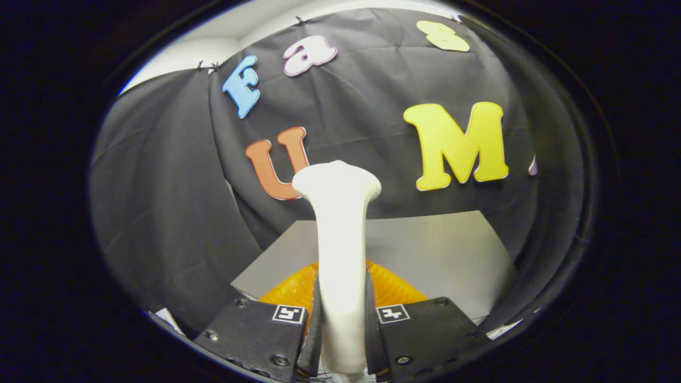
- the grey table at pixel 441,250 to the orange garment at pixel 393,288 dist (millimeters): 212
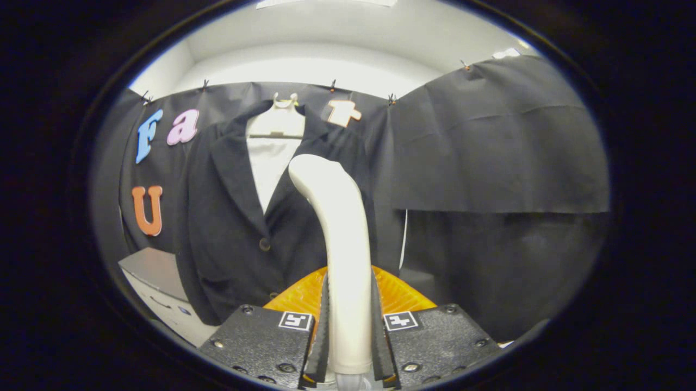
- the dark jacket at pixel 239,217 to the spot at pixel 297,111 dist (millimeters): 302
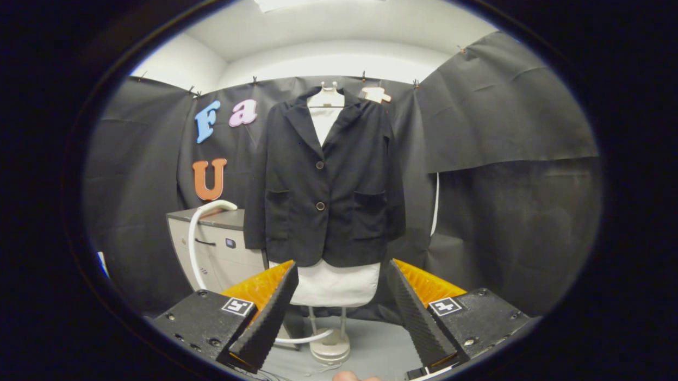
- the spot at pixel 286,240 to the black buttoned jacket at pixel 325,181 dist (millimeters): 225
